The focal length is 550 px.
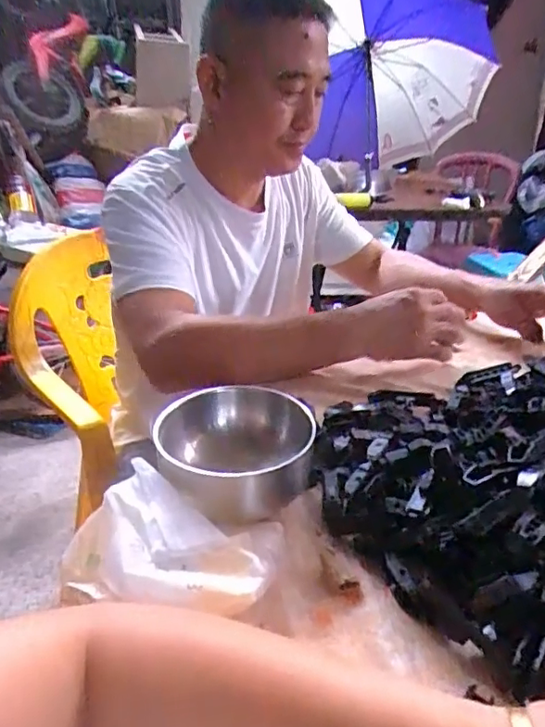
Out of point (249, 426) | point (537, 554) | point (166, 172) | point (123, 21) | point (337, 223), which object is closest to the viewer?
point (537, 554)

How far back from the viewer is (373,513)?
1.378ft

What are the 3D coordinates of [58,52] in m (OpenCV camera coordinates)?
(-0.539, -0.785, 1.381)

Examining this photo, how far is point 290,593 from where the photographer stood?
0.38 meters

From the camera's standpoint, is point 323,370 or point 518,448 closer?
point 518,448

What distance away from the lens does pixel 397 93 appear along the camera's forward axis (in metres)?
2.44

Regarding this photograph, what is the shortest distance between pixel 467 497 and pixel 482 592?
6.5 centimetres

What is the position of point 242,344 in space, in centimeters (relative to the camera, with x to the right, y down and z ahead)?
(-3.5, -2.2, 63.3)

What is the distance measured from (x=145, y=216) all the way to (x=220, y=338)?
0.599 ft

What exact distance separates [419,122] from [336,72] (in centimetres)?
68.2

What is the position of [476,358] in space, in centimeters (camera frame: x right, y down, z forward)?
(26.6, -0.7, 71.3)

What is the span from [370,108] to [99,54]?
1546 millimetres

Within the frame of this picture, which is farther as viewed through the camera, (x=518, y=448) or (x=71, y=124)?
(x=71, y=124)

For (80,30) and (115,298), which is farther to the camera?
(80,30)

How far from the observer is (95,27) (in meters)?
1.29

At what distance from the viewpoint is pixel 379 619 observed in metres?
0.36

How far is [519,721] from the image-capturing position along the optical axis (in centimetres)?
23.2

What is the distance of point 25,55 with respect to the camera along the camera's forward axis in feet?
4.63

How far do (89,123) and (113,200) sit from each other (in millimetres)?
1206

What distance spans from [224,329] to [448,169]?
2300mm

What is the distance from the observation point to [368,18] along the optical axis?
2.08 m

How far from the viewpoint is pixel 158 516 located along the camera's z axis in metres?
0.38

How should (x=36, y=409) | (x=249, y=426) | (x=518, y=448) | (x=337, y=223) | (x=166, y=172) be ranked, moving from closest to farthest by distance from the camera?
(x=518, y=448)
(x=249, y=426)
(x=166, y=172)
(x=337, y=223)
(x=36, y=409)
